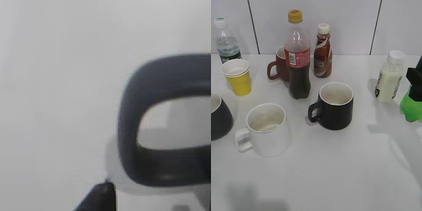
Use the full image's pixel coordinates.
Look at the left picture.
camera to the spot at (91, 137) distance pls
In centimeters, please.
18.2 centimeters
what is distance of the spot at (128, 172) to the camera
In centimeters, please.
13.9 centimeters
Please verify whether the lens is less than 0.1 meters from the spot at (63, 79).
no
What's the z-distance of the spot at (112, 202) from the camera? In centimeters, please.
10.8 centimeters
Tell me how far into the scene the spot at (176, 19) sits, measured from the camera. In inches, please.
8.9 inches
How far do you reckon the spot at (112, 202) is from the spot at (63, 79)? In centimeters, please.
11.1 centimeters
